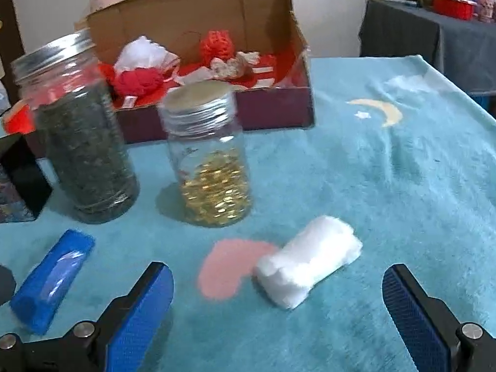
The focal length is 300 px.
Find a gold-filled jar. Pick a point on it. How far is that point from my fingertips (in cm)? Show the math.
Where the fingertips would meet: at (278, 269), depth ≈ 12.9 cm
Gold-filled jar: at (198, 115), depth ≈ 13.9 cm
Ahead = object depth - fingertip depth = 13.9 - 12.9 = 1.0 cm
Right of the fingertips ≈ -3.8 cm
Down from the fingertips ≈ -7.0 cm
Total distance = √(ahead² + right² + down²) = √(1.0² + (-3.8)² + (-7.0)²) = 8.0 cm
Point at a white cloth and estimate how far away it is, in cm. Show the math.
Pixel: (326, 245)
Edges: (265, 292), (351, 227)
Span in the image = √((351 - 265)² + (292 - 227)²) = 108 px
Actual span ≈ 5.1 cm
Depth = focal length × actual span / span in the image = 300 × 5.1 / 108 = 14.2 cm
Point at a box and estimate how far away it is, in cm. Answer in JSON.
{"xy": [15, 199], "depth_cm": 18.0}
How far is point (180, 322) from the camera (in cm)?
13.0
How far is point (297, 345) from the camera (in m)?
0.119
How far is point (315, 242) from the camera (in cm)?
14.0
